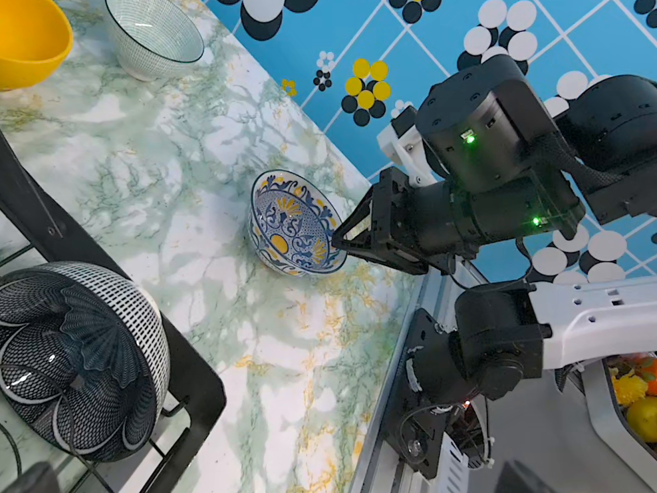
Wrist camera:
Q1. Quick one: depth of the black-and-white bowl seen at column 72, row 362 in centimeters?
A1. 27.2 cm.

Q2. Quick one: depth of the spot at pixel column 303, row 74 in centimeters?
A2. 73.9 cm.

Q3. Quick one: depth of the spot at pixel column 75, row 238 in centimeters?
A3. 27.6 cm.

